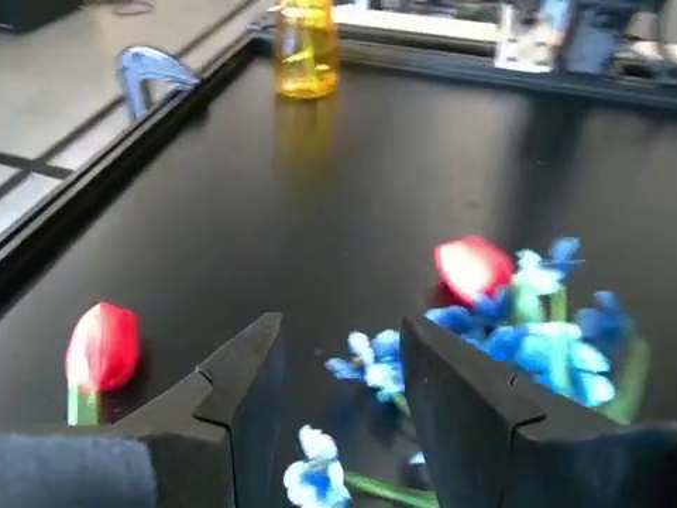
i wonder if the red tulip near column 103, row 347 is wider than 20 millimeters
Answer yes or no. Yes.
